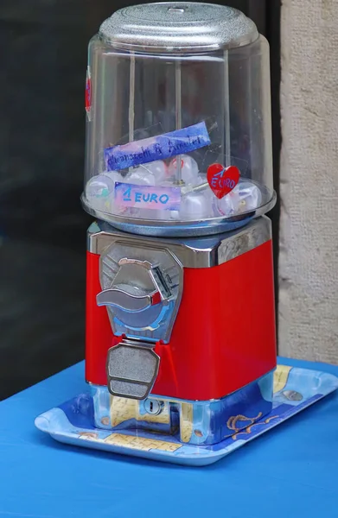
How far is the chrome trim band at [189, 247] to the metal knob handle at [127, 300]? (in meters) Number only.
0.08
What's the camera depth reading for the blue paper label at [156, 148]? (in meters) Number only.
1.54
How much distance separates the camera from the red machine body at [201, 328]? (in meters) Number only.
1.54
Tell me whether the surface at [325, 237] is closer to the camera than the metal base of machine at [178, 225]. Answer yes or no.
no
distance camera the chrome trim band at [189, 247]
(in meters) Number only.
1.52
